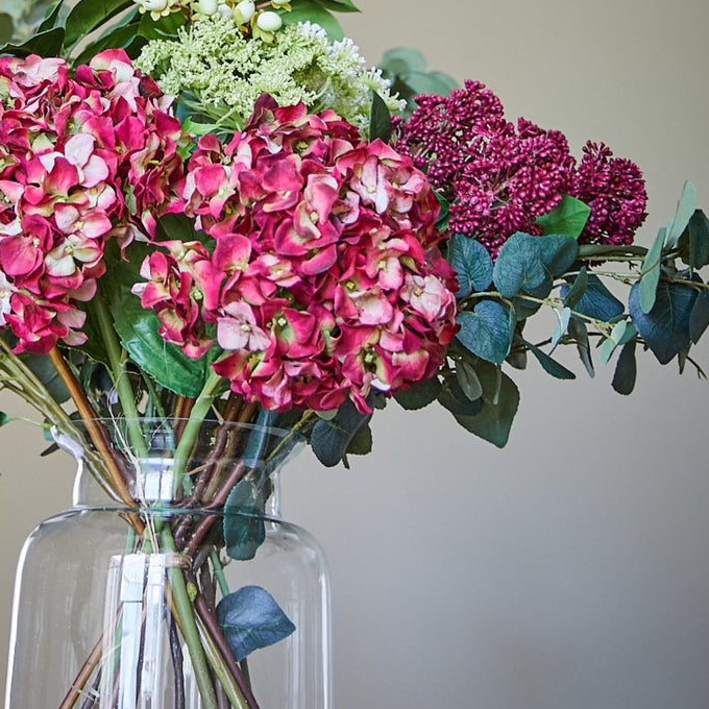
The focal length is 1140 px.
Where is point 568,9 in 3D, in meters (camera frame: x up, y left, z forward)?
(0.47, -0.29, 1.60)

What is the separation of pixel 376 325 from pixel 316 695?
0.87 ft

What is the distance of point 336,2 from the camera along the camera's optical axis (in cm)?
81

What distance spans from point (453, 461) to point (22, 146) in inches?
36.4

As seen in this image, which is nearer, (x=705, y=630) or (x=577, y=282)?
(x=577, y=282)

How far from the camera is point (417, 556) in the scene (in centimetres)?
142

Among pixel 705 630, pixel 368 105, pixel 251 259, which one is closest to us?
pixel 251 259

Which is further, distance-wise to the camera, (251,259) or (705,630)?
(705,630)

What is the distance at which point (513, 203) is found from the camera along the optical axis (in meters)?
0.66

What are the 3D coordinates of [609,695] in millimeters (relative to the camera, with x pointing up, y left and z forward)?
(-403, -300, 1344)

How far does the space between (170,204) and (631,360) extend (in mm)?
285

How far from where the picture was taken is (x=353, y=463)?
4.81 feet

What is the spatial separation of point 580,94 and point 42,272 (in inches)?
44.0

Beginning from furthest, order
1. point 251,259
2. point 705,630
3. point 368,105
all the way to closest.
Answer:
point 705,630
point 368,105
point 251,259

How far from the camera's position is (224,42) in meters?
0.71

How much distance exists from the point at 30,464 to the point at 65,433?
807 mm

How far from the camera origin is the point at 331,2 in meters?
0.81

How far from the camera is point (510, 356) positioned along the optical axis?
0.72m

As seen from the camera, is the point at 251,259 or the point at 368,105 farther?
the point at 368,105

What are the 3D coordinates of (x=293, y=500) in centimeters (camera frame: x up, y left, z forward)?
(-19, 8, 144)

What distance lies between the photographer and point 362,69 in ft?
2.57

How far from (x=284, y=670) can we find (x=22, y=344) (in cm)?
26

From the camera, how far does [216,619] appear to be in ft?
2.21
